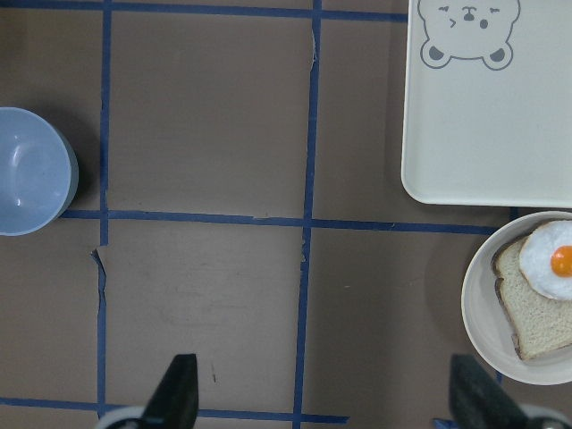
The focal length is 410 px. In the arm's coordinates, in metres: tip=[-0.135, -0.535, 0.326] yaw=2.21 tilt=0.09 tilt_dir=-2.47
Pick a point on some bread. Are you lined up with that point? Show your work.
Bread: at (541, 321)
Going straight down, the gripper lands at: (302, 257)
Gap right in the image ≈ 0.272 m
Gap up in the image ≈ -0.075 m
Image right, in the arm's axes = (cos(yaw), sin(yaw)) = (cos(2.21), sin(2.21)) = (-0.597, 0.803)
Image up, in the arm's axes = (-sin(yaw), cos(yaw)) = (-0.803, -0.597)
Move = gap right * image right + gap up * image up = 0.272 * (-0.597, 0.803) + (-0.075) * (-0.803, -0.597) = (-0.102, 0.263) m
New position = tip + move = (-0.135, -0.535) + (-0.102, 0.263) = (-0.237, -0.272) m
Length of the move = sqrt((-0.102)^2 + 0.263^2) = 0.282 m
Lined up (within 0.02 m)? 0.282 >= 0.02, so no
